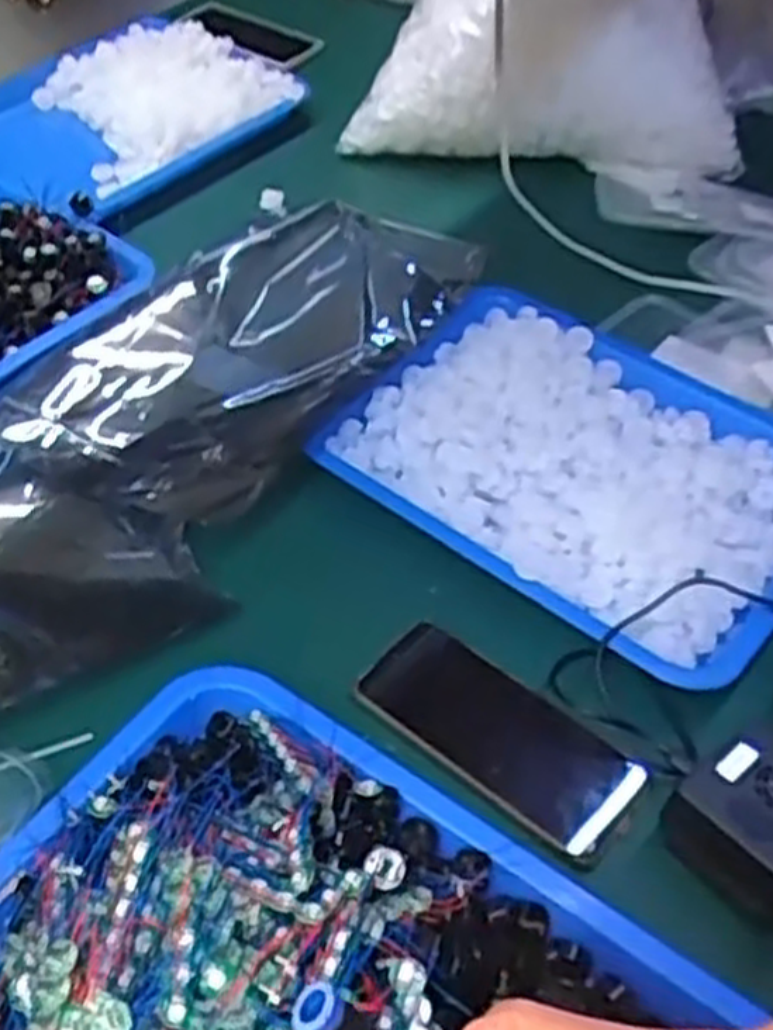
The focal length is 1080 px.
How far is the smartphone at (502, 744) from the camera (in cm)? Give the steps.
Edge pixels: (380, 659), (621, 824)
Actual size across the view ≈ 17.0 cm
Apparent size = √((621 − 380)² + (824 − 659)²) = 292 px
Depth = focal length × actual size ÷ apparent size = 1080 × 17.0 ÷ 292 = 62.9 cm
